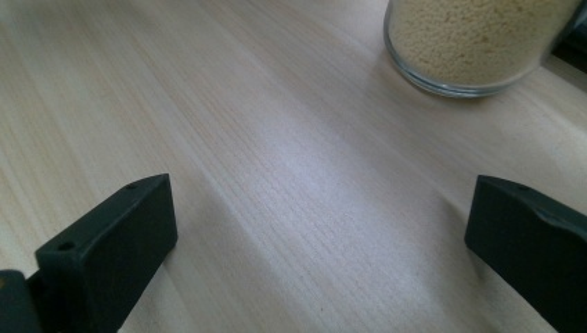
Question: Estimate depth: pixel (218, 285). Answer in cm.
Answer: Its depth is about 12 centimeters.

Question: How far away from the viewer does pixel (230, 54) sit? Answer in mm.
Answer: Looks like 177 millimeters.

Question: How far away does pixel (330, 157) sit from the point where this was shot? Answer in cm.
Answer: Roughly 15 centimeters from the viewpoint.

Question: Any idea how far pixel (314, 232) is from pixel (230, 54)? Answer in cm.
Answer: It's about 11 centimeters.

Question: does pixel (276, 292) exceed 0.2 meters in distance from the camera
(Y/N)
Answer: N

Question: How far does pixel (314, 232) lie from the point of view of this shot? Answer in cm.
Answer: Roughly 13 centimeters from the viewpoint.

